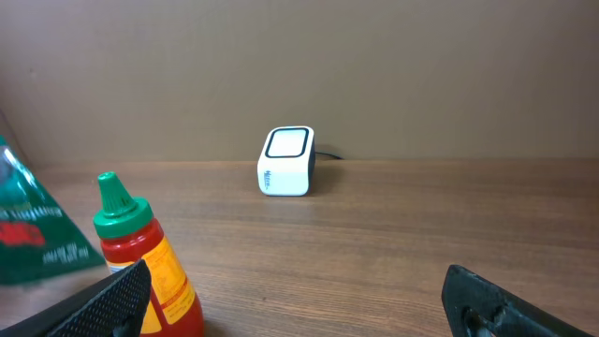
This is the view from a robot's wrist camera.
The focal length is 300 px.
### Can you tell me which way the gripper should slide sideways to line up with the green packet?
left

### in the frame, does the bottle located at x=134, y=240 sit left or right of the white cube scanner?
left

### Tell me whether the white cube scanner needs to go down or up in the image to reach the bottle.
down

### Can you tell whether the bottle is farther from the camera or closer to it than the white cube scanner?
closer

